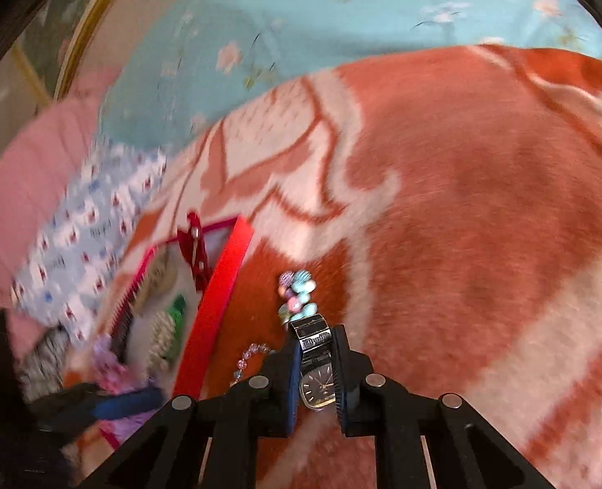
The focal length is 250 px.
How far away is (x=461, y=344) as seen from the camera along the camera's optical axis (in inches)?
4.12

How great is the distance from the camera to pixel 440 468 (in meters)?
0.042

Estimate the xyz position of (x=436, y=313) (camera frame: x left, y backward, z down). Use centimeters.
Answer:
(-7.6, -12.5, 3.7)

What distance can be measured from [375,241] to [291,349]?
126mm

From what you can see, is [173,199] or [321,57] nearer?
[321,57]

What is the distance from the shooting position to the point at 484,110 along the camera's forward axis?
184 millimetres

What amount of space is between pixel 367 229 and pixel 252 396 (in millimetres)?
168

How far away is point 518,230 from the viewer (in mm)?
118

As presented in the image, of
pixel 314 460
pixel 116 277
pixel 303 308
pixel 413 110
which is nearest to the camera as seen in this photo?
pixel 314 460

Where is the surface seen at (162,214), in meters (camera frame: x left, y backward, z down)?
(0.287, -0.474, -0.068)

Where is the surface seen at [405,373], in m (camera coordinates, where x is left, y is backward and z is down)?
(-0.055, -0.114, 0.067)

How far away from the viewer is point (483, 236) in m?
0.134

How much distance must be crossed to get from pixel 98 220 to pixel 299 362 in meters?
0.593

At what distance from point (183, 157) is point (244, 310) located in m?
0.466

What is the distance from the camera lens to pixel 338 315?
0.172 meters

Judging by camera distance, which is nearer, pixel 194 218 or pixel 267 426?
pixel 267 426

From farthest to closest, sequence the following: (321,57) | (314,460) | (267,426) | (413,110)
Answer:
(321,57), (413,110), (314,460), (267,426)

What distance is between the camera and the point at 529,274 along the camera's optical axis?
0.100m

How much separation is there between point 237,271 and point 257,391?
0.186m

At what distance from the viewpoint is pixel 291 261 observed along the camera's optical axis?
0.237 metres

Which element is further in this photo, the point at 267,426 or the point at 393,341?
the point at 393,341

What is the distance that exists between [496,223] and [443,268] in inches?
2.01

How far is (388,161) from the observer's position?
23.5 centimetres
